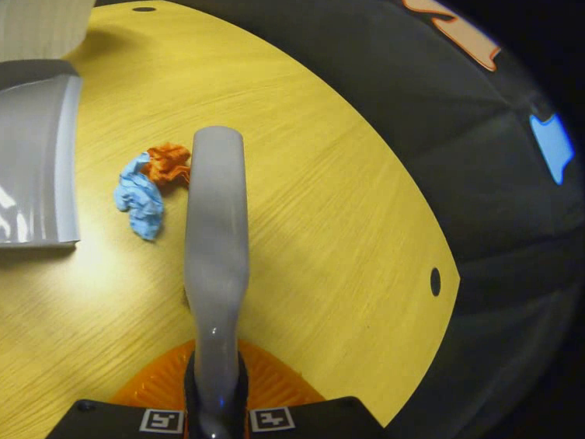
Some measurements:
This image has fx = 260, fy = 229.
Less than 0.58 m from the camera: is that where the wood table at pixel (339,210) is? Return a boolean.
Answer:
true
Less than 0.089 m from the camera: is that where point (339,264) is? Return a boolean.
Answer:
false
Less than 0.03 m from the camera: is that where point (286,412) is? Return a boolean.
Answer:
false
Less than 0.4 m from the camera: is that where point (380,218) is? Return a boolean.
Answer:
true
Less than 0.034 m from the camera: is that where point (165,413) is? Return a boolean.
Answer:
false
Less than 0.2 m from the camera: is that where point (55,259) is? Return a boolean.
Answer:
true
